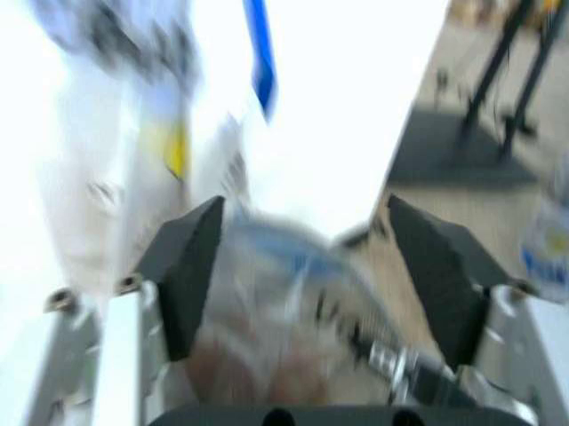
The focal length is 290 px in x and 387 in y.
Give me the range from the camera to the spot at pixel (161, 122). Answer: That's 273 millimetres.
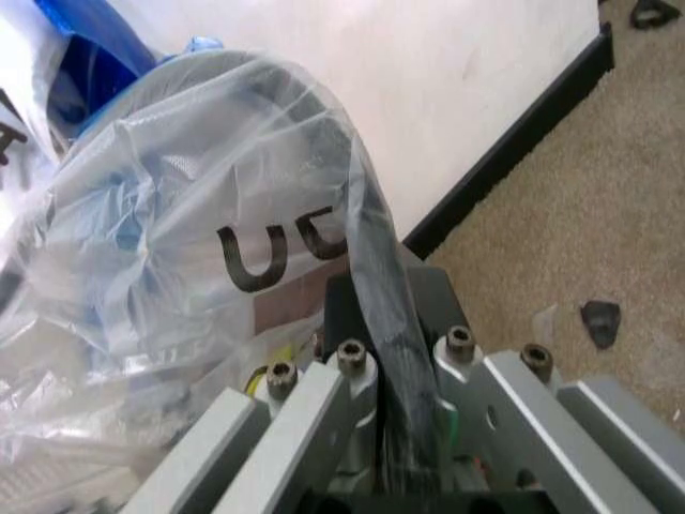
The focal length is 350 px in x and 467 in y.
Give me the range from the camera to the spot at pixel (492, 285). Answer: That's 474 millimetres.
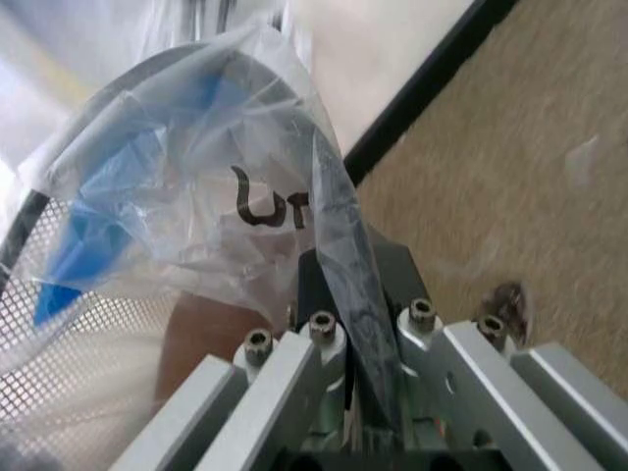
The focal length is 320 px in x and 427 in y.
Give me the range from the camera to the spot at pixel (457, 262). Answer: That's 382 millimetres.
